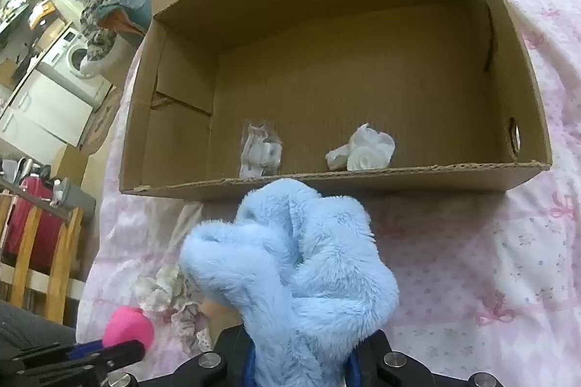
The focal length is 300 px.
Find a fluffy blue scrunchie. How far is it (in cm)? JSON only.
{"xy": [288, 237], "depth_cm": 11.5}
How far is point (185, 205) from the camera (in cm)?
29.6
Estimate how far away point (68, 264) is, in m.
1.122
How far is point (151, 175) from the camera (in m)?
0.236
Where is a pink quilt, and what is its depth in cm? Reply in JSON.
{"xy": [558, 285], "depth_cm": 13.1}
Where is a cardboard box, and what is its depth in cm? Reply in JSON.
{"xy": [383, 22], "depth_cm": 21.4}
